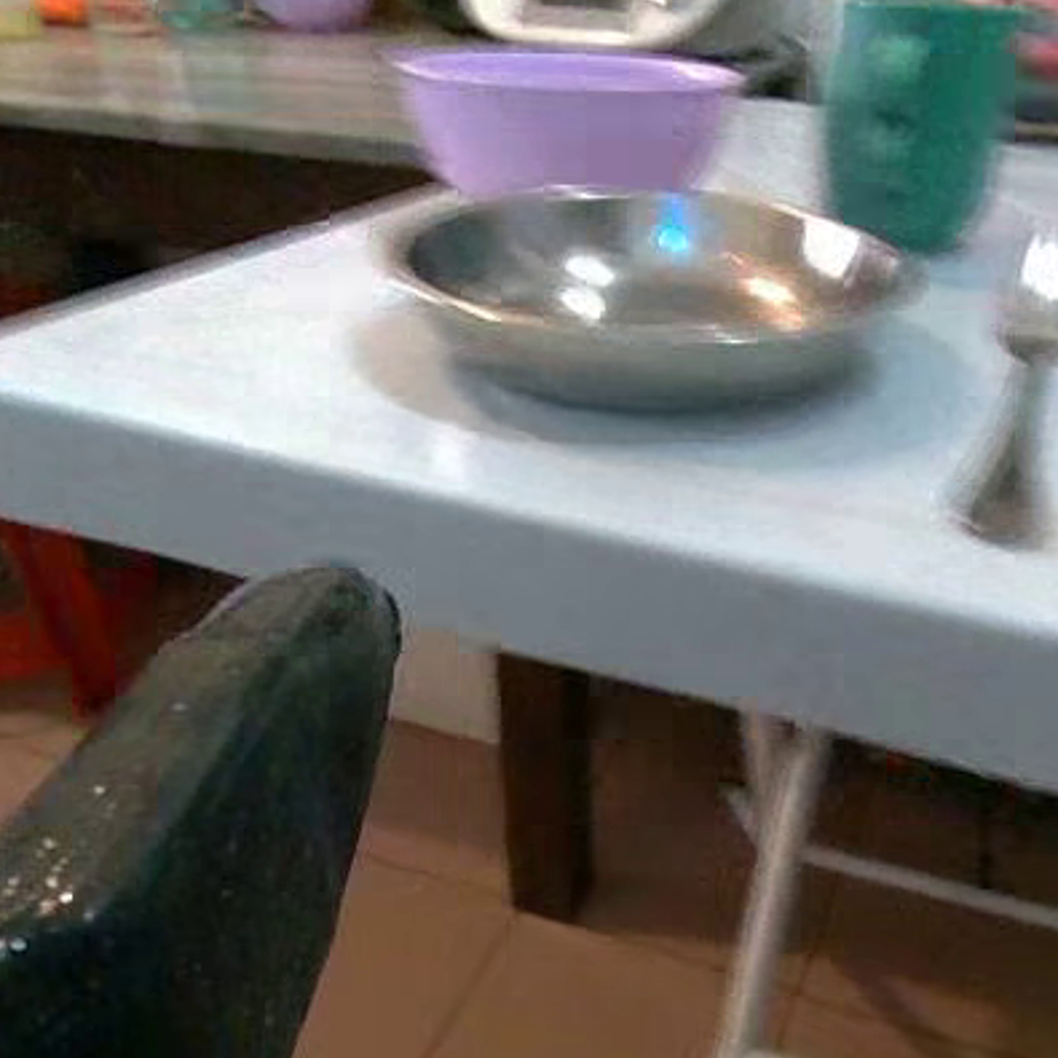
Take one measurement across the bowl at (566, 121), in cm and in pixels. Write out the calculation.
Actual size ≈ 11.6 cm
Edge pixels: (416, 121), (721, 121)
Apparent size = 721 - 416 = 305 px
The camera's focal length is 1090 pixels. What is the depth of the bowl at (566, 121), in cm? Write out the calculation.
Distance = focal length · actual size / apparent size = 1090 · 11.6 / 305 = 41.5 cm
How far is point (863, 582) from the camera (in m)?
0.21
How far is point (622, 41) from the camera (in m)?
0.93
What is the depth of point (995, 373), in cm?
32.7
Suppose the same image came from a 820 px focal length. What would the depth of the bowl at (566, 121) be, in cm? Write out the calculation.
Distance = focal length · actual size / apparent size = 820 · 11.6 / 305 = 31.2 cm
